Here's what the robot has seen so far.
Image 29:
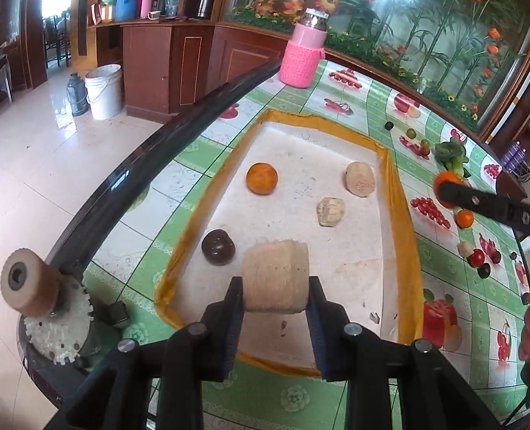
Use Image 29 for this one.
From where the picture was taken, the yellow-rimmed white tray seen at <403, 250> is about 20.4 cm away.
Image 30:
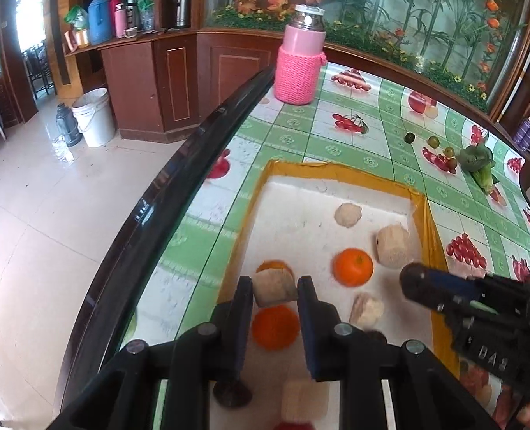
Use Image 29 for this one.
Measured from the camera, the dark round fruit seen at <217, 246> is 17.9 cm away.
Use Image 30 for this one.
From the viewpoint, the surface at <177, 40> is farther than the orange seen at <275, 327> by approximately 81.2 cm.
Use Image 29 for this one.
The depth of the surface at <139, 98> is 136.0 cm.
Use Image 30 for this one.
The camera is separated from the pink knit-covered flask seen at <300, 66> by 33.7 cm.
